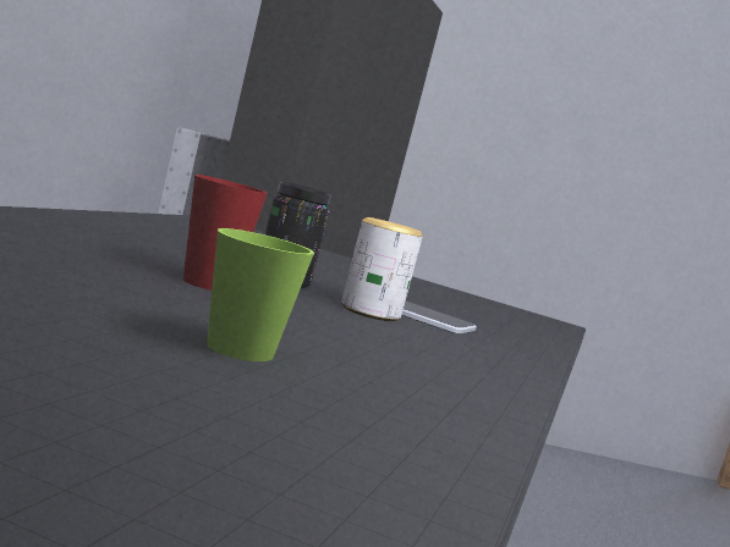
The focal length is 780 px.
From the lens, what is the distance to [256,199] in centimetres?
82.3

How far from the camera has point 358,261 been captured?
0.905 metres

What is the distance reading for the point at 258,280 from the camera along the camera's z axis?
585mm

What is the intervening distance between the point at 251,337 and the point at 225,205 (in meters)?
0.249

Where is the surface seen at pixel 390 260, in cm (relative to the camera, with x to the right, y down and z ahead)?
(2.9, -1.5, 89.1)

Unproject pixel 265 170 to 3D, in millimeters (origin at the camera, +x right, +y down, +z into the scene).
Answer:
(-232, -242, 1841)

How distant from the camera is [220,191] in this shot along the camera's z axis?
805 millimetres

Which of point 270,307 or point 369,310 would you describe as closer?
point 270,307

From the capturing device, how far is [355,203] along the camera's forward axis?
7.486 ft

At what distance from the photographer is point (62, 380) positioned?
1.528 feet

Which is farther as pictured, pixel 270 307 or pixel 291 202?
pixel 291 202

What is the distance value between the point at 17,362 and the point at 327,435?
192mm

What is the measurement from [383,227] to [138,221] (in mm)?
481

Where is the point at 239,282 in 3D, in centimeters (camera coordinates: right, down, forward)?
(-9.4, 0.7, 58.7)

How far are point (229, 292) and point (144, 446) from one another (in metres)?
0.204

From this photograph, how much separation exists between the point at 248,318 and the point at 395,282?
330 mm

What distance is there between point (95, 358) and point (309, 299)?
0.418 metres

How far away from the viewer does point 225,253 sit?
0.590m

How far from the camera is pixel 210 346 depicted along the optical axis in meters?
0.610

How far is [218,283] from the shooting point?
1.965 feet
